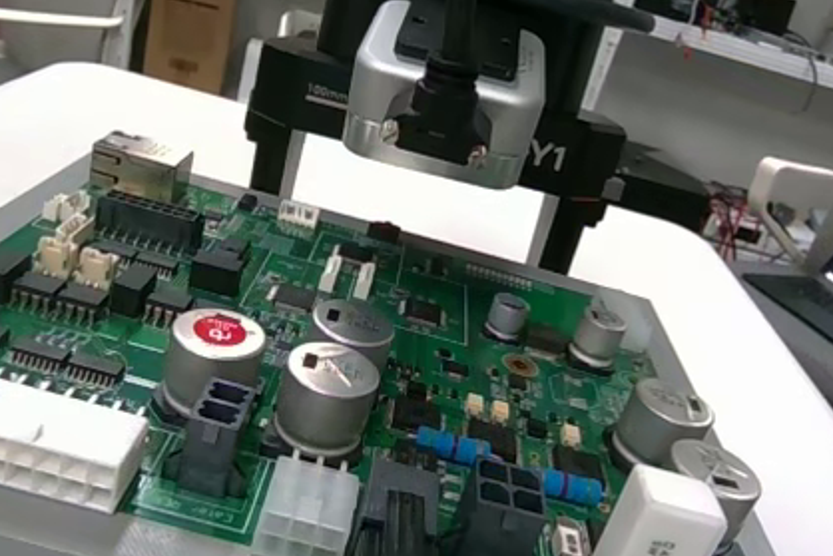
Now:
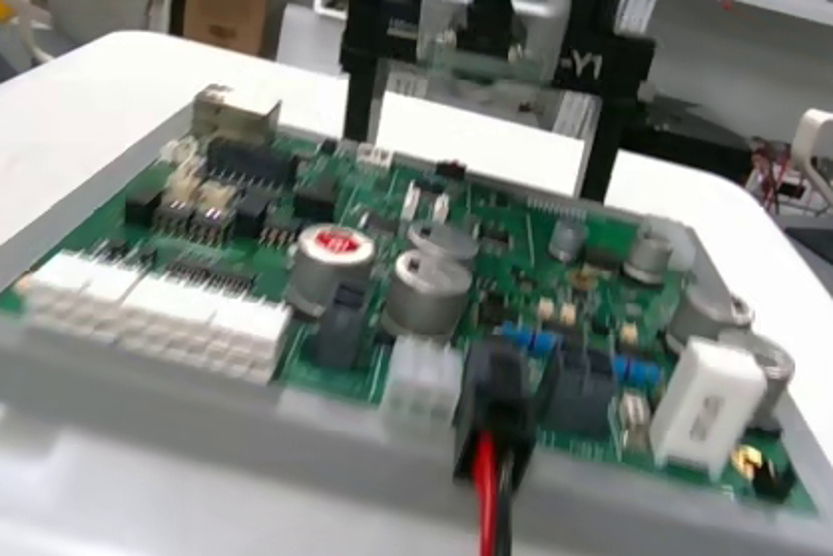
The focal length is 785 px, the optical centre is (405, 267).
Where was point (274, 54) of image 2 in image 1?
[235, 90]
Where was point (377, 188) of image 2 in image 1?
[295, 253]
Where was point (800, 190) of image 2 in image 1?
[756, 235]
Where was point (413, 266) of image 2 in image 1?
[309, 361]
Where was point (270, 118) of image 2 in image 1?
[179, 170]
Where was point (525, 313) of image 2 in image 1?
[449, 411]
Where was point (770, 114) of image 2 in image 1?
[727, 160]
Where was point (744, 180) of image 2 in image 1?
[702, 224]
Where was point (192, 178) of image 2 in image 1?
[71, 241]
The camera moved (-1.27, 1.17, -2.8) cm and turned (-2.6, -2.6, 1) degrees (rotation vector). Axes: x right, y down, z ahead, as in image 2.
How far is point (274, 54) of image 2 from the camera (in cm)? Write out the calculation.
Match in image 1: (235, 90)
Lens distortion: small
Corrected for the turn = (235, 90) rotated by (2.6, 2.6, -1) degrees = (267, 57)
Disparity in x = 267 - 274 = -7 px, too small to triangulate
Estimated depth: about 265.1 cm
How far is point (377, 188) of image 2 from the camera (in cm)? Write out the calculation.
Match in image 1: (295, 253)
Lens distortion: small
Corrected for the turn = (295, 253) rotated by (2.6, 2.6, -1) degrees = (330, 219)
Disparity in x = 330 - 377 = -47 px
Pixels from centre = 330 - 405 = -75 px
Depth = (focal length * move right - pixels from centre * move ahead) / disparity = (785 * (-1.27) - (-75) * (-2.8)) / (-47) = (-996.95 - 210) / (-47) = -1206.95 / (-47) = 25.7 cm
